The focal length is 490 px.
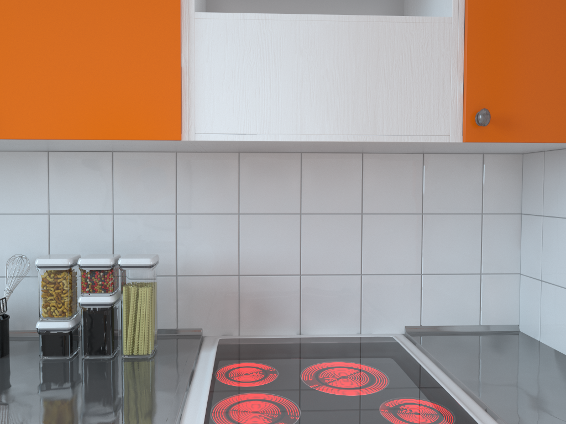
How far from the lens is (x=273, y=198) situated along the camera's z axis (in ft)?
4.84

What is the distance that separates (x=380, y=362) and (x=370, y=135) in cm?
57

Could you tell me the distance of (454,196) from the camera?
1.50 metres

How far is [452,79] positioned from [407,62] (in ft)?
0.37

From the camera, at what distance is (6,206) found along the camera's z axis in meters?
1.44

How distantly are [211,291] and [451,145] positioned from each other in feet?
2.60

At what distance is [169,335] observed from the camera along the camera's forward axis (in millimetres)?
1458

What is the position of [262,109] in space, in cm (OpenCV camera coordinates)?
(-1, -22, 112)

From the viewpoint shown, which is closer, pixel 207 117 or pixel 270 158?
pixel 207 117

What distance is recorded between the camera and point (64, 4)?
3.54 feet

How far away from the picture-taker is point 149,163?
4.77ft

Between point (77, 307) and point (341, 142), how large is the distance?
0.82 metres

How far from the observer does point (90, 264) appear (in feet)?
4.08

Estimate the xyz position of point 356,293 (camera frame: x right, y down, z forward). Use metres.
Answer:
(0.27, 0.27, 1.50)

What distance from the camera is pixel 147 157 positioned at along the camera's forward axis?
1454 mm

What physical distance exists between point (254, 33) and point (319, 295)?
2.58 ft

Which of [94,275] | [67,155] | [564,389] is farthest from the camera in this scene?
[67,155]

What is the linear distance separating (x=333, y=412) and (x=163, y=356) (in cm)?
51

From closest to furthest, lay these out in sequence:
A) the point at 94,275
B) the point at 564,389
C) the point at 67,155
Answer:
the point at 564,389
the point at 94,275
the point at 67,155

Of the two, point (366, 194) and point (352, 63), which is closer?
point (352, 63)

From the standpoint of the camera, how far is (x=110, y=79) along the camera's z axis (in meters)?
1.09

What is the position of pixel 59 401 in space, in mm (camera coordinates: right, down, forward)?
(-431, 403, 1014)

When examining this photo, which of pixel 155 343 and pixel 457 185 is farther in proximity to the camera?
pixel 457 185
